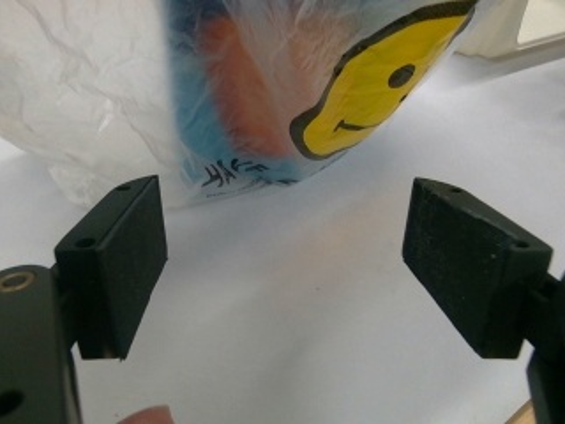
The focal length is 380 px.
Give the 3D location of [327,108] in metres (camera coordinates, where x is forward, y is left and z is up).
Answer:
(0.154, -0.017, 0.041)

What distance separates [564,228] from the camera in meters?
0.26

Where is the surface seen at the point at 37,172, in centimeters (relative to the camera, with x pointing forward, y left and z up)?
(22.9, 15.3, 2.5)

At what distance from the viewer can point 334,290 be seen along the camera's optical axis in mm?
202

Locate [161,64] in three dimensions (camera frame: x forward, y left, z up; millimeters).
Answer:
(141, 46, 55)

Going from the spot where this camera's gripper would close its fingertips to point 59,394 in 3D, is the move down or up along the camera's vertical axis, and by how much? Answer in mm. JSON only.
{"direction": "down", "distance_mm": 28}

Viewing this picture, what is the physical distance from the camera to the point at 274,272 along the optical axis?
20.3cm

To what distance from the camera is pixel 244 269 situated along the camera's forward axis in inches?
7.92

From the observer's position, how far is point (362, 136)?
0.19m

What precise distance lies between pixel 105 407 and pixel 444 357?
0.507ft

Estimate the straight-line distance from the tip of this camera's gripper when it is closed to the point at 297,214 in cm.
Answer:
12.4

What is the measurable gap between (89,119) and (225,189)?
8.5 centimetres

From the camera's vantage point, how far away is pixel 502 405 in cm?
17.8

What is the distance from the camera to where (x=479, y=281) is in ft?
0.28

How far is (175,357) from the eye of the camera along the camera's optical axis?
0.17 m

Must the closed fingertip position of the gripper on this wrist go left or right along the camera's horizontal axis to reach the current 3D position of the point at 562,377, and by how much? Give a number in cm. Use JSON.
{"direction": "right", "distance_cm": 5.1}

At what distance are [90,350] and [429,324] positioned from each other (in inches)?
6.66

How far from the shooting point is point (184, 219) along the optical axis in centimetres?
21.6

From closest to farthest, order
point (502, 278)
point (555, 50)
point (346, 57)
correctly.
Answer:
point (502, 278) → point (346, 57) → point (555, 50)

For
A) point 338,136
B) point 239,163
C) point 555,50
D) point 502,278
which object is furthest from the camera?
point 555,50

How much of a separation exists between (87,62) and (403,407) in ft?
0.62

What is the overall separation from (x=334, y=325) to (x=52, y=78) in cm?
16.2

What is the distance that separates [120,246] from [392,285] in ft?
0.53

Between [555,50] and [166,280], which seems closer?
[166,280]

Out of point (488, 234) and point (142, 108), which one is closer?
point (488, 234)

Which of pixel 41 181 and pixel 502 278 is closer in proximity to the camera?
pixel 502 278

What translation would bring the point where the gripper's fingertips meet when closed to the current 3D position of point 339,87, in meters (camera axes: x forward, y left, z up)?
(0.039, -0.023, 0.043)
